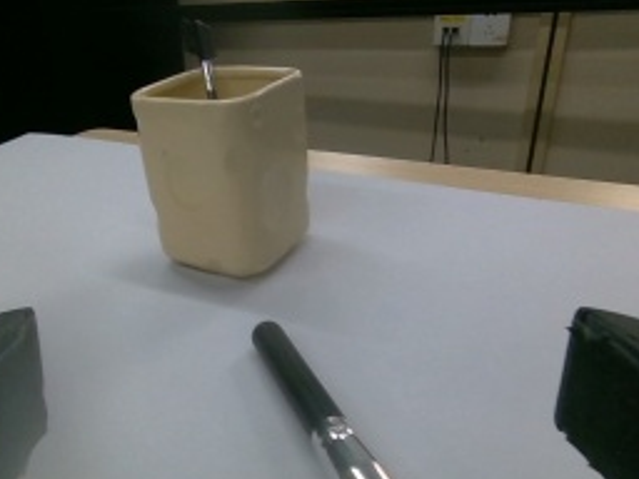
### Would the cup be too wide to fit between fingers spread 20 centimeters apart?
no

### With respect to the picture, does the cup head down or up to reach the handle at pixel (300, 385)?
down

### Right or left: which way would the cup need to move to be horizontally centred in the frame?
right

